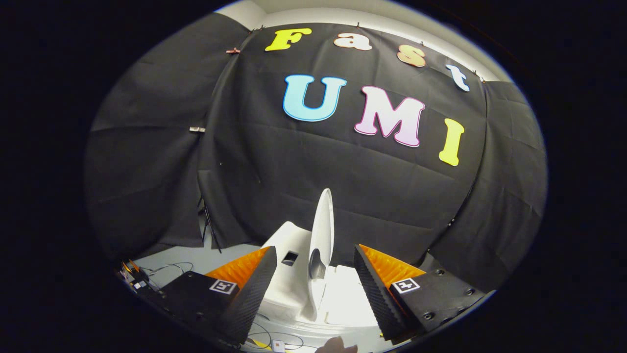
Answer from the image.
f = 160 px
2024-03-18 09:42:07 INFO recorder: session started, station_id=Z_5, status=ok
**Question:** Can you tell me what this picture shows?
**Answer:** A fisheye view from a gripper with two black and orange fingers in front of a white object, with colourful letters on a dark cloth behind it.

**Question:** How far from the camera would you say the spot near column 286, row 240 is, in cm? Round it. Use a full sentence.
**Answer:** The spot near column 286, row 240 lies at roughly 53cm from the camera.

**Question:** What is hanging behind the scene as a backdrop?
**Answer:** Black fabric

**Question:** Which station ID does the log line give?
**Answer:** Z_5

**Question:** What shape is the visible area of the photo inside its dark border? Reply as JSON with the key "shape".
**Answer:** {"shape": "oval"}

